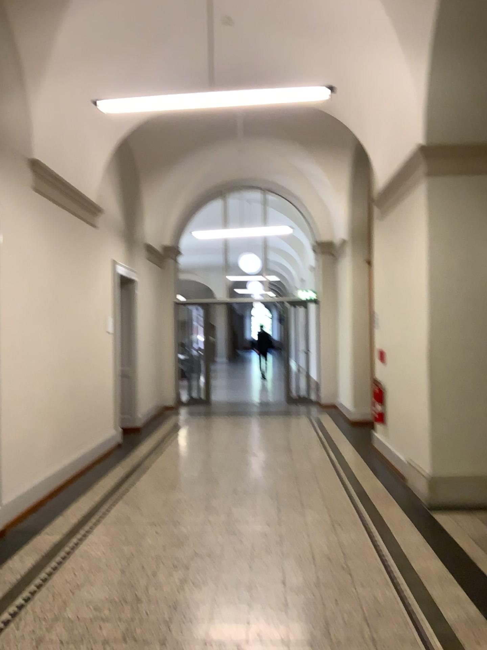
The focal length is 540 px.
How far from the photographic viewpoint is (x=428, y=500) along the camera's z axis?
4555 millimetres

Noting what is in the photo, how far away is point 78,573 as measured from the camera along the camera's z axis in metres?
3.36

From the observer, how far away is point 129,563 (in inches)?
137

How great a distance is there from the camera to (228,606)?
292cm

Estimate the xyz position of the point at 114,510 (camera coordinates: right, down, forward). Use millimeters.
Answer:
(-1073, 1539, 4477)

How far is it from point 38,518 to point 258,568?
1.92m

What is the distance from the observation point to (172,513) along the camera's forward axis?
14.6 ft

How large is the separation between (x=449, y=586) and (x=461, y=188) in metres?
3.16

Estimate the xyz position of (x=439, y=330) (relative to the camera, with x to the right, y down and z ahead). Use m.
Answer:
(1.64, 0.06, 4.59)

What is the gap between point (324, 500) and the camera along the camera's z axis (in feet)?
15.6

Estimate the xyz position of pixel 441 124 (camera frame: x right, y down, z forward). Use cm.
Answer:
(166, -168, 459)

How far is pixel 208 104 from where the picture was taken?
11.2 feet

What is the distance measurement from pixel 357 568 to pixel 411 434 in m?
1.88

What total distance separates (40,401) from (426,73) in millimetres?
4348

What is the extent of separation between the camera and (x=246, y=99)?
11.2ft

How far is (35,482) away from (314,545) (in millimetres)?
2405

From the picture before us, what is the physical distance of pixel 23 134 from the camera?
4668mm
